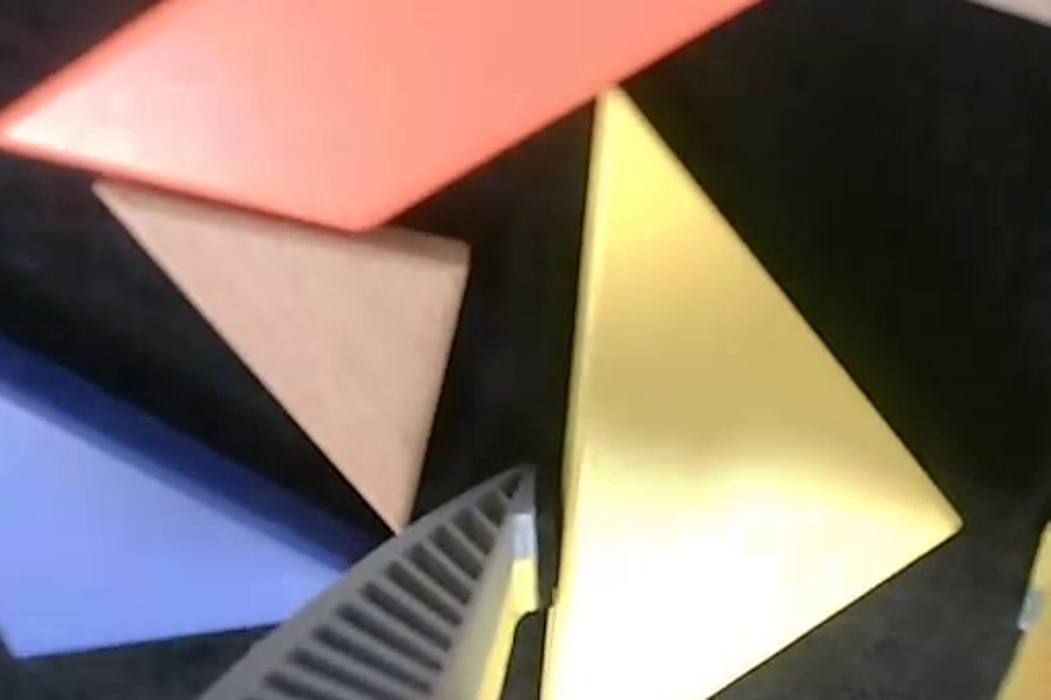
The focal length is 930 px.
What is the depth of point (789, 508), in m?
0.119
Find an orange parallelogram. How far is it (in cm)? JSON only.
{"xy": [407, 40], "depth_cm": 9.0}
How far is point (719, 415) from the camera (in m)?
0.110
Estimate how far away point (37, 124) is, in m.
0.091
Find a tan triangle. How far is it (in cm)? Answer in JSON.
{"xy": [315, 327], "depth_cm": 10.3}
